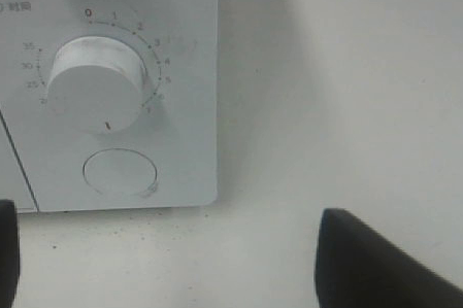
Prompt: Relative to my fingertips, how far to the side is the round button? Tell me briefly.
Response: For the round button: 2.3 centimetres to the left.

